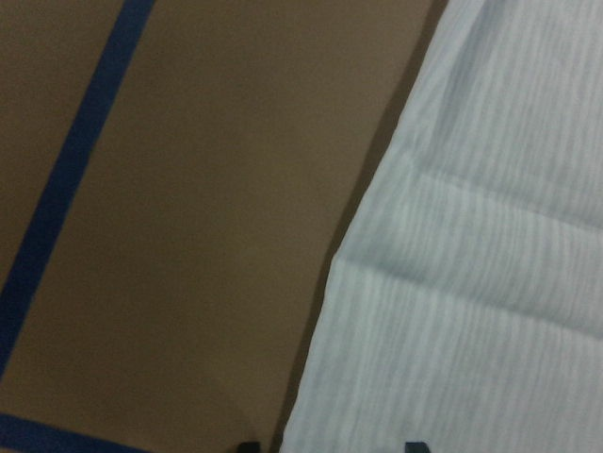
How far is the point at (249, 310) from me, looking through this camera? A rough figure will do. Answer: 6 inches
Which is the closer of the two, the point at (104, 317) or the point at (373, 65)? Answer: the point at (104, 317)
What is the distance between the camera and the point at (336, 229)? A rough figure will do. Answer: 6 inches
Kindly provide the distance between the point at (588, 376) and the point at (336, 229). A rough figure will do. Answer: 4 inches
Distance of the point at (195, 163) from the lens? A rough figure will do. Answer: 6 inches
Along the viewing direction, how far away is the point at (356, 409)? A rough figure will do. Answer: 6 inches
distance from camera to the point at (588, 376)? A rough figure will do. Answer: 7 inches
